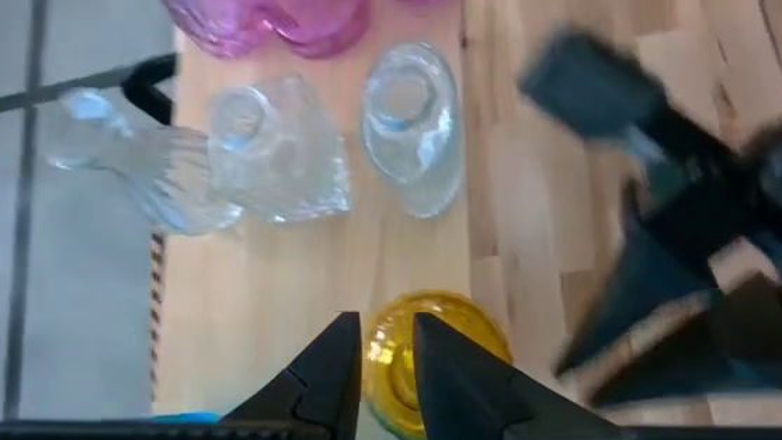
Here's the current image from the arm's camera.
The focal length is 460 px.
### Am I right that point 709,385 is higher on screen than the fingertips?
No.

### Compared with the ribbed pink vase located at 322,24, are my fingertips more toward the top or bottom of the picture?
The fingertips are closer to the bottom edge than the ribbed pink vase located at 322,24.

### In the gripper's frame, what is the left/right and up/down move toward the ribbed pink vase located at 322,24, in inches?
It's 1.1 inches left and 3.6 inches up in the gripper's frame.

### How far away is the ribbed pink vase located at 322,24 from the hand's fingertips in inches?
8.8 inches, roughly.

